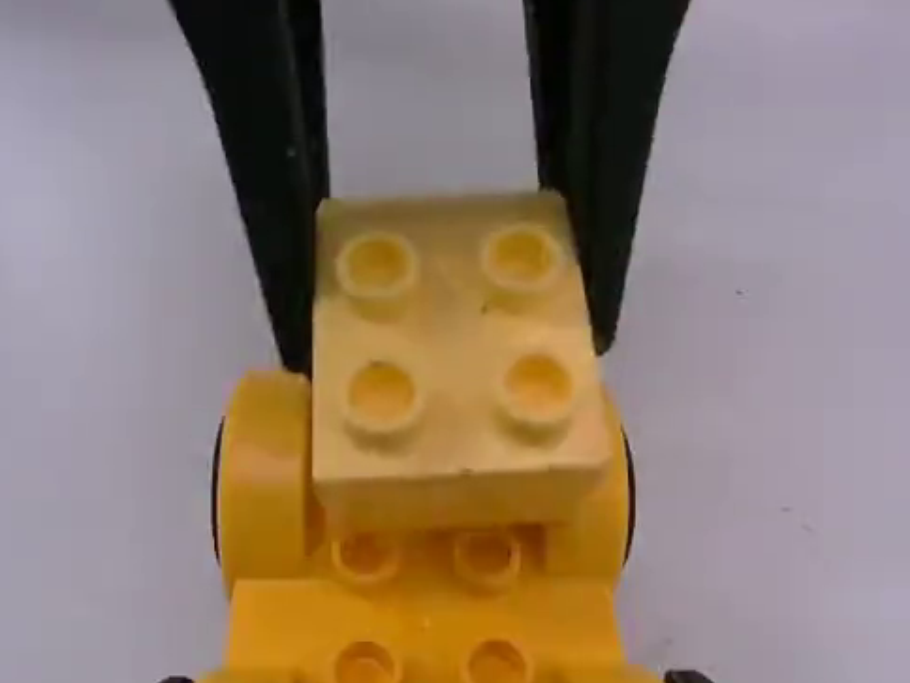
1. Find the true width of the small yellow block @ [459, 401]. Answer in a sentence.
The small yellow block @ [459, 401] is roughly 3.2 cm across.
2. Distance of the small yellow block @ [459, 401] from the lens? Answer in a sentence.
The distance between the camera and the small yellow block @ [459, 401] comes out to 8.3 cm.
